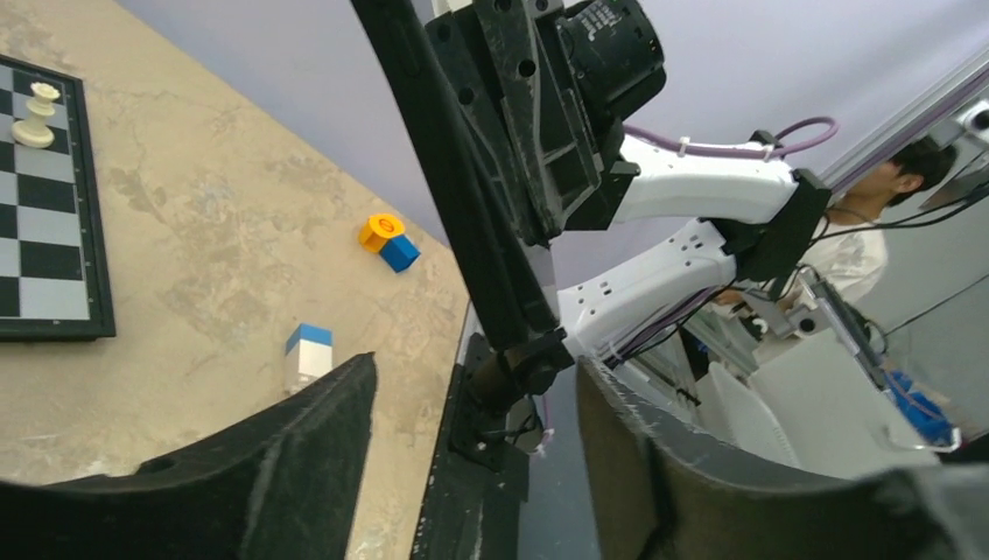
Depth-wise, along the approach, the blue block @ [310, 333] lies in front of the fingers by 20.3 centimetres.
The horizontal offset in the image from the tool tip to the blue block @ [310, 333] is 17.4 centimetres left.
